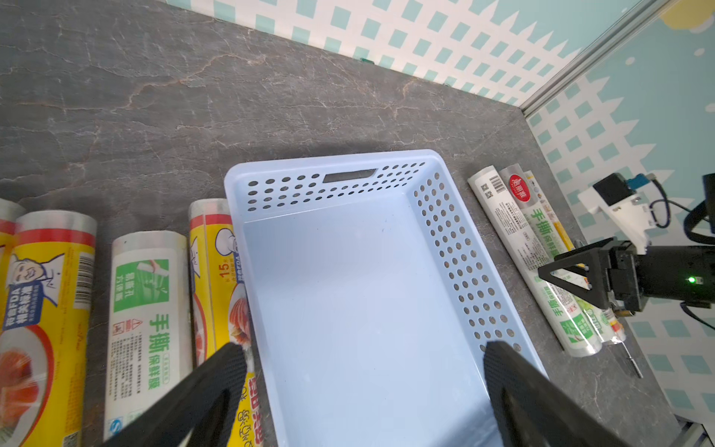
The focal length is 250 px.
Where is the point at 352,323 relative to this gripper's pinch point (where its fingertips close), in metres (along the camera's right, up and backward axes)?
(-0.008, -0.058, -0.180)

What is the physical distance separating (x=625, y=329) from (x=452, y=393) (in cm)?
44.7

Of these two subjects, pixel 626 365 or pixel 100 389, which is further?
pixel 626 365

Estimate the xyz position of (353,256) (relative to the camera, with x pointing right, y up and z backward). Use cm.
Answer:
(-0.8, -4.4, -30.7)

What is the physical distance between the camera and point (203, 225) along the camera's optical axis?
0.222 m

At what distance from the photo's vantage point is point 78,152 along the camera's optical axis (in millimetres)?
238

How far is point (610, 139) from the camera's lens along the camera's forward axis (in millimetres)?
586

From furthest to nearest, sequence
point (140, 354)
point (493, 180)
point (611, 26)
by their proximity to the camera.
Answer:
point (611, 26)
point (493, 180)
point (140, 354)

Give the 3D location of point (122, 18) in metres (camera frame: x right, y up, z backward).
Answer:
(-0.296, 0.232, -0.310)

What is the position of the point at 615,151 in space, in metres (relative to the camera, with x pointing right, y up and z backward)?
(0.591, 0.143, -0.577)

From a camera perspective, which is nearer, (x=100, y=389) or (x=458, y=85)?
(x=100, y=389)

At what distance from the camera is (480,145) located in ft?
1.753

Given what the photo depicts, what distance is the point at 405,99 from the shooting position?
0.487 metres

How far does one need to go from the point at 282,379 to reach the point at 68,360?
0.479 feet

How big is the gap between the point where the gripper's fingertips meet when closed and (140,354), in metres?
0.168

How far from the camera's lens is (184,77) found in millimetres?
314

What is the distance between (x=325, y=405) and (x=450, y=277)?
217mm

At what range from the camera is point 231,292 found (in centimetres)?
21.0

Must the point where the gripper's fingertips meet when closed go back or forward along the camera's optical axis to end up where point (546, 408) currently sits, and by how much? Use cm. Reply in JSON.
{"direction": "back", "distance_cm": 3.1}

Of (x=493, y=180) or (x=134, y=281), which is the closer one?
(x=134, y=281)

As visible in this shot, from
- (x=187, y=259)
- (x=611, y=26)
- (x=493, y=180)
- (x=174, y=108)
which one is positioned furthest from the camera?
(x=611, y=26)

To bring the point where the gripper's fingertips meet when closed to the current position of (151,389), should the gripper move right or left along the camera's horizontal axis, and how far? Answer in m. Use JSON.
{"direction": "left", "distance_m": 0.136}

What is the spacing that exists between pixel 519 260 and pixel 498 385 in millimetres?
399

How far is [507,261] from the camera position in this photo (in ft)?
1.396

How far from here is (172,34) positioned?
0.331m

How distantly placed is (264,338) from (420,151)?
25.4cm

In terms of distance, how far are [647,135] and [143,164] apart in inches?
34.98
